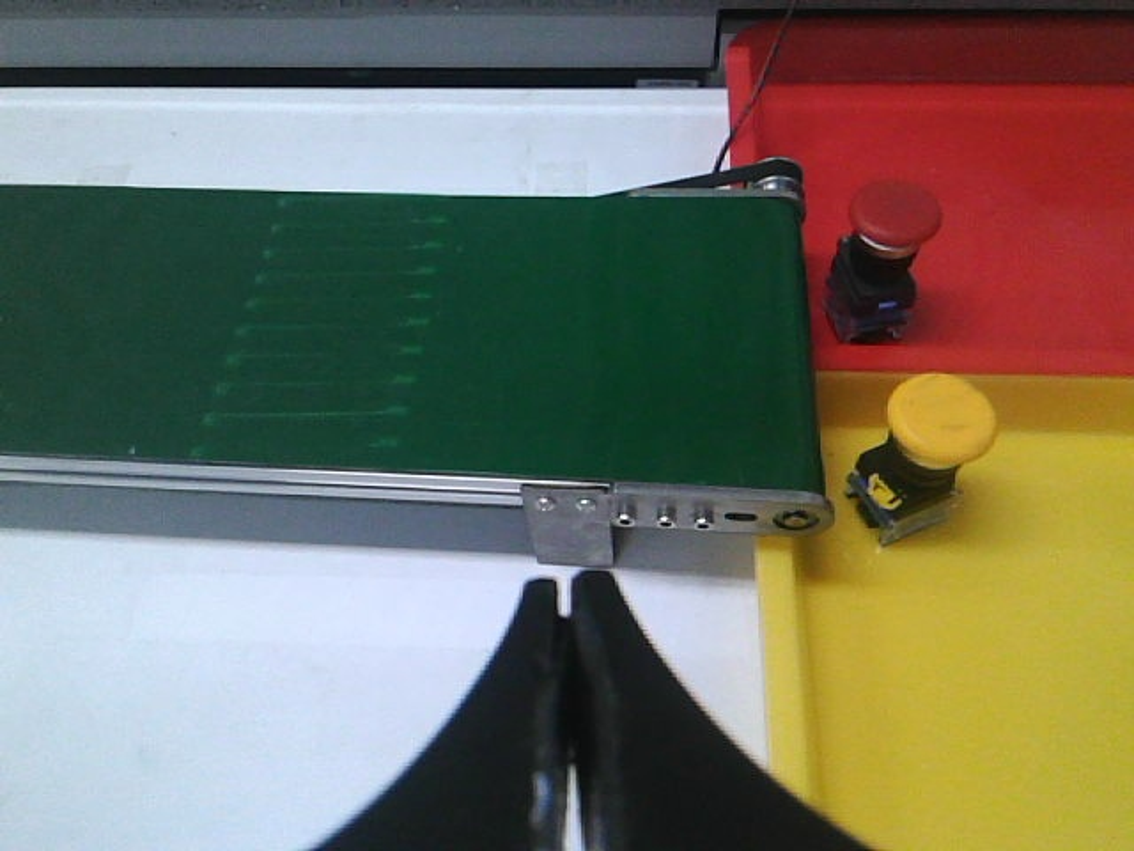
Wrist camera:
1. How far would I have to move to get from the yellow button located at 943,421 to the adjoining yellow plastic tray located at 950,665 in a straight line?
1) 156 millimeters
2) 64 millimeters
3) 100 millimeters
3
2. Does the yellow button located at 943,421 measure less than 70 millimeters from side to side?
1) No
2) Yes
2
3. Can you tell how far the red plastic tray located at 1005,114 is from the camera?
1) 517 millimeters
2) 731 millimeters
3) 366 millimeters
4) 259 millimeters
1
